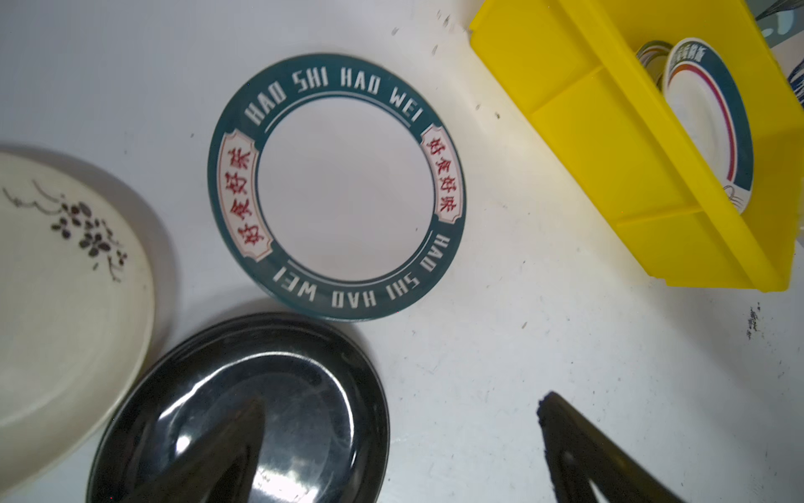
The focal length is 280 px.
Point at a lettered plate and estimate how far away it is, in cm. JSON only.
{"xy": [339, 194], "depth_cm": 20.8}
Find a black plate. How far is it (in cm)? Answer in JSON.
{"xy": [277, 359], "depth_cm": 16.9}
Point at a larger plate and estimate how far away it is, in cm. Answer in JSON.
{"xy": [76, 287], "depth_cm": 14.6}
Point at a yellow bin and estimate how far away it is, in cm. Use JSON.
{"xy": [557, 49], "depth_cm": 23.1}
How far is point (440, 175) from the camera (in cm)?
23.6
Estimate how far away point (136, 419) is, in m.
0.142
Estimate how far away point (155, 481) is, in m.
0.062
